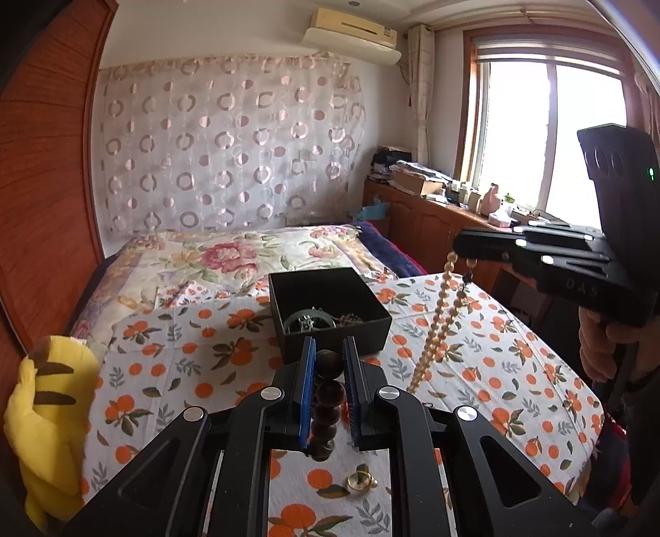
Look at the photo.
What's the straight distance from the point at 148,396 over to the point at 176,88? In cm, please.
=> approximately 212.5 cm
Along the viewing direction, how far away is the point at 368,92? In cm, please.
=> approximately 183.4 cm
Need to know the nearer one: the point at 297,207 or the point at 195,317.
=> the point at 195,317
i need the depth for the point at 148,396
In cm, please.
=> approximately 20.7 cm
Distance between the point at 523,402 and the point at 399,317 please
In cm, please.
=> approximately 23.4 cm
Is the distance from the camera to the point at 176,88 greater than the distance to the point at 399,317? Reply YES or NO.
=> YES
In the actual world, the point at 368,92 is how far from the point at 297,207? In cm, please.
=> approximately 129.6 cm
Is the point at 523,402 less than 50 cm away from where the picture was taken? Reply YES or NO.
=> YES
